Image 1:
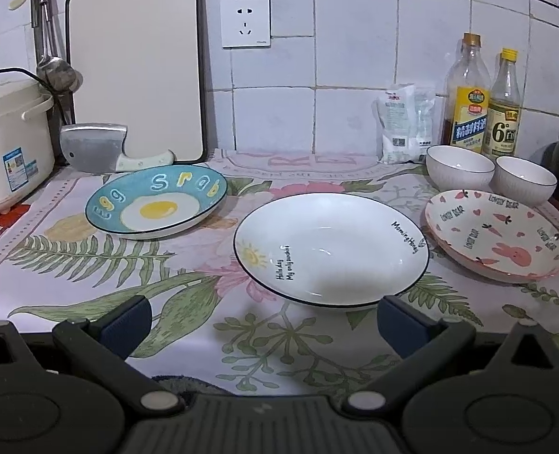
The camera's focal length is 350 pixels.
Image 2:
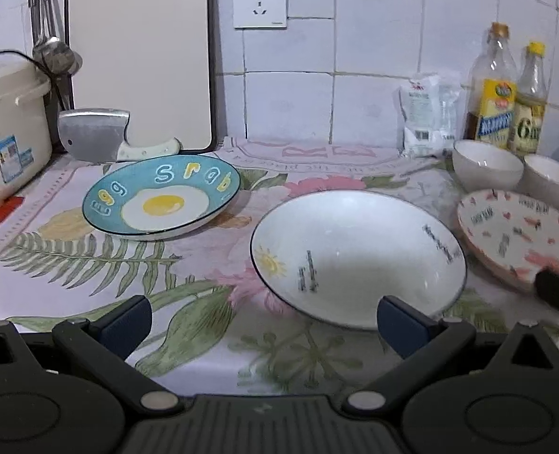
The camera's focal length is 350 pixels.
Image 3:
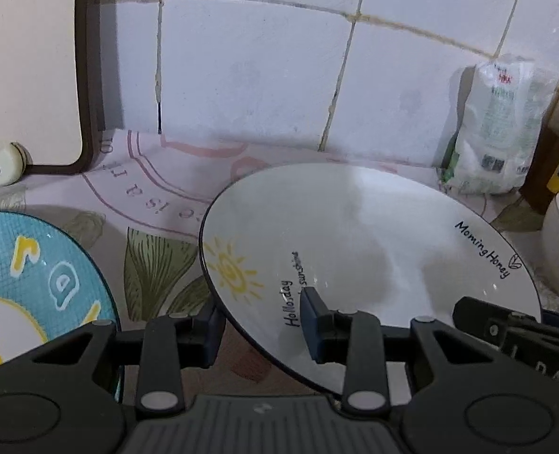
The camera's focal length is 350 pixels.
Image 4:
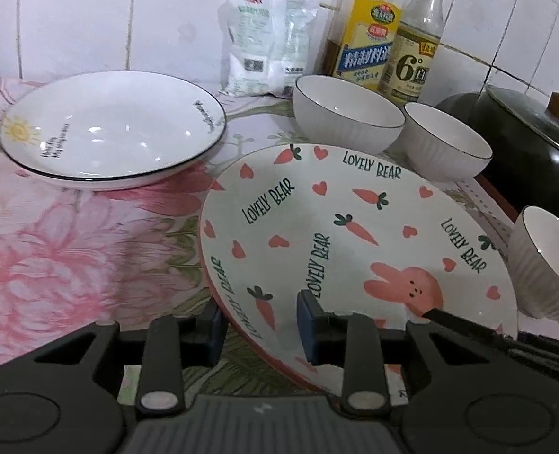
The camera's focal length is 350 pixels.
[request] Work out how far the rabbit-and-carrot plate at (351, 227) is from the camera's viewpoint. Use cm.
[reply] 22.5 centimeters
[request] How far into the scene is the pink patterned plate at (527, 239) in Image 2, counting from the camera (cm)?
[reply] 36.5 centimeters
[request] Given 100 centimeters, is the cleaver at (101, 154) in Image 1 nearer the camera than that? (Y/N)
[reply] Y
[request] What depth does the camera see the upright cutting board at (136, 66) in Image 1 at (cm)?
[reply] 54.8 centimeters
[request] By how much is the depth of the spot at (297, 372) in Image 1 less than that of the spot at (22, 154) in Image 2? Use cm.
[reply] 18.4 centimeters
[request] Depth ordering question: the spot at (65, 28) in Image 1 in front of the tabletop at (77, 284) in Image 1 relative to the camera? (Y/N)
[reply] N
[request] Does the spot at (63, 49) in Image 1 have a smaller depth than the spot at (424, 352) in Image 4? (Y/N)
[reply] N
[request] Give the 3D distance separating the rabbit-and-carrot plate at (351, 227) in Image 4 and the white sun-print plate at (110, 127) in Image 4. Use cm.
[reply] 22.9 centimeters
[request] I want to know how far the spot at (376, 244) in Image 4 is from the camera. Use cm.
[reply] 21.9 centimeters
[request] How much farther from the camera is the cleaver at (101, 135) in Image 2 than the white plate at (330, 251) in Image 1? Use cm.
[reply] 16.1 centimeters
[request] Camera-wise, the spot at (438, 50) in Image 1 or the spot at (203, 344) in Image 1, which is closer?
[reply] The spot at (203, 344) in Image 1
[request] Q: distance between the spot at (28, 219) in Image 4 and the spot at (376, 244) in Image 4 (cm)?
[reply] 23.6 centimeters
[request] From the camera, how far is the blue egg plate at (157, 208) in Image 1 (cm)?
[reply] 47.4 centimeters
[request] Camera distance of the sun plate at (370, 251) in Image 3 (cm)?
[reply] 20.8 centimeters
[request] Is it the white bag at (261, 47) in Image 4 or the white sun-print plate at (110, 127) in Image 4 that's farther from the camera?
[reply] The white bag
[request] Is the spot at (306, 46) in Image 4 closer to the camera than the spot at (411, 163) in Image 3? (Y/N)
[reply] N
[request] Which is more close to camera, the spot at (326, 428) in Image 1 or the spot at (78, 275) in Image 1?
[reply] The spot at (326, 428) in Image 1
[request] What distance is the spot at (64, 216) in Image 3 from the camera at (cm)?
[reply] 21.2 centimeters
